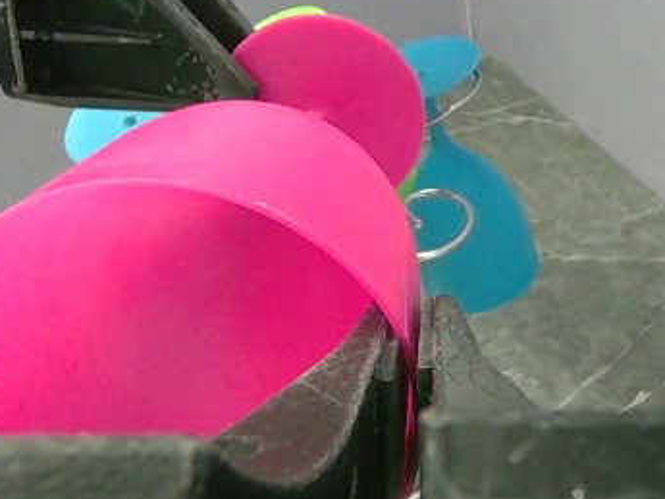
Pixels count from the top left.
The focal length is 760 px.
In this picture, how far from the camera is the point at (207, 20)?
0.274 m

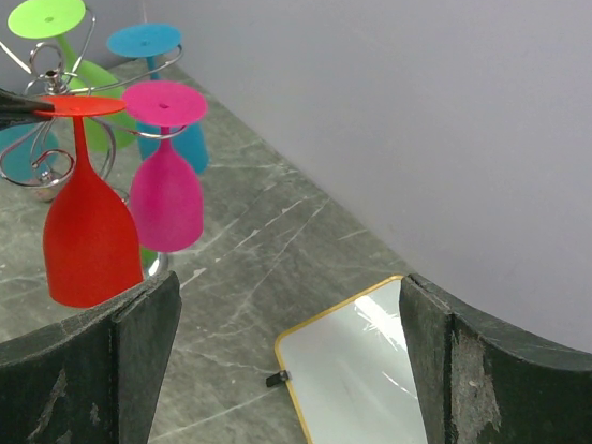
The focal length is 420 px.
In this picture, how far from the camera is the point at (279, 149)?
0.841 m

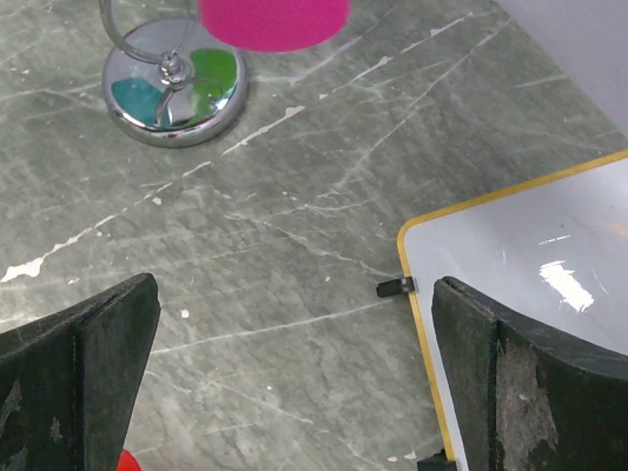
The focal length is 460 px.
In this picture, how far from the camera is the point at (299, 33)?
0.232 m

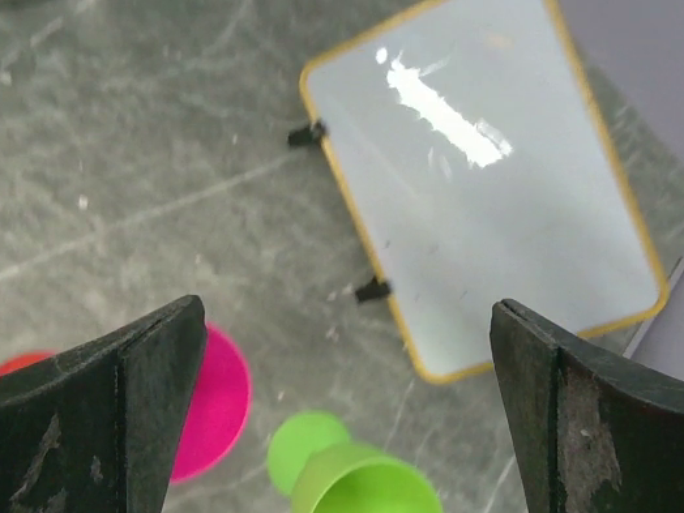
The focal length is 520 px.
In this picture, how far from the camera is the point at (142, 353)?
0.106 m

